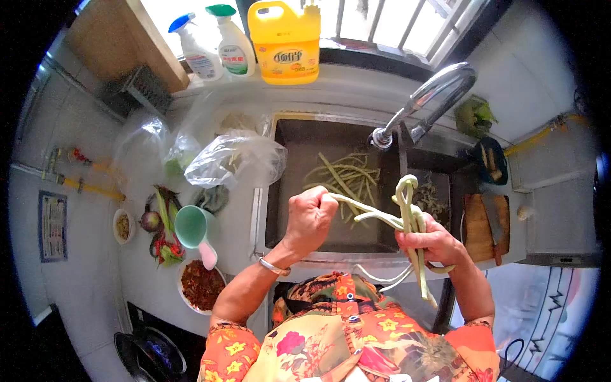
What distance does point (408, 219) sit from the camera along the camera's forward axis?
0.25 metres

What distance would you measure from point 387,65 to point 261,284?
0.64 metres

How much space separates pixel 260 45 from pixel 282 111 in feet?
0.76

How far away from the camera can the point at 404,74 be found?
1.480ft

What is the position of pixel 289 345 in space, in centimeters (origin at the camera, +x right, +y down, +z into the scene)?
(-2.4, 17.9, 19.5)

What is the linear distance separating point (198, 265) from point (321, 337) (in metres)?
0.40

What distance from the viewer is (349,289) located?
1.244 ft

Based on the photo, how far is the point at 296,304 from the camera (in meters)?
0.37

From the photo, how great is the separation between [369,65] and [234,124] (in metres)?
0.43

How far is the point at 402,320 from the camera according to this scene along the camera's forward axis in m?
0.22

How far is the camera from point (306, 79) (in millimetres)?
422

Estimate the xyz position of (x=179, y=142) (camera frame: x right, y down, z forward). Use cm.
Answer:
(-33.9, -15.3, 41.6)

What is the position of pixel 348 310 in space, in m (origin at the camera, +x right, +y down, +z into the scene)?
(0.063, 0.179, 0.280)

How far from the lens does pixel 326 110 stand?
52.9 centimetres

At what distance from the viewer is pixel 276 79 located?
0.42 metres

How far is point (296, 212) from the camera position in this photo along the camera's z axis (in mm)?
276

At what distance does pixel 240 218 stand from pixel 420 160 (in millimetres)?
646

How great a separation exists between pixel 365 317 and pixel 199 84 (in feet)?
2.35
